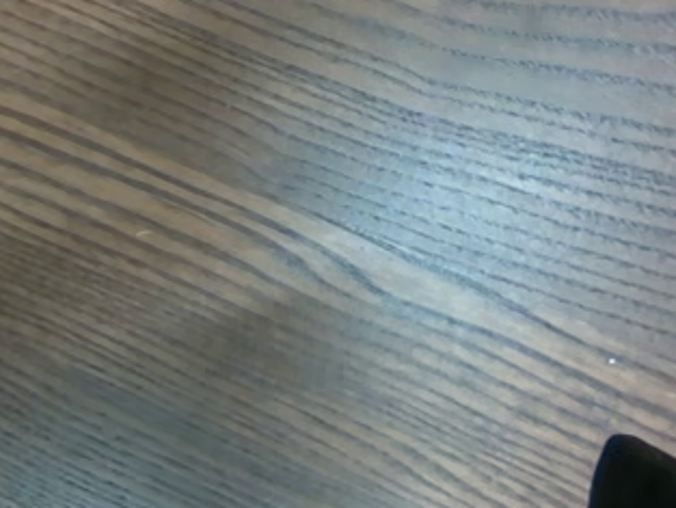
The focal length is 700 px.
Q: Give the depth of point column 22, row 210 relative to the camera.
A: About 20.4 cm.
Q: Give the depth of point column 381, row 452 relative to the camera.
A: About 22.1 cm.
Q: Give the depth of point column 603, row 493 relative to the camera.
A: About 9.2 cm.
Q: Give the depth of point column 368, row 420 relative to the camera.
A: About 22.0 cm.
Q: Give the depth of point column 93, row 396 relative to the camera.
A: About 21.0 cm.
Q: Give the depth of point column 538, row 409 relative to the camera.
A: About 22.6 cm.
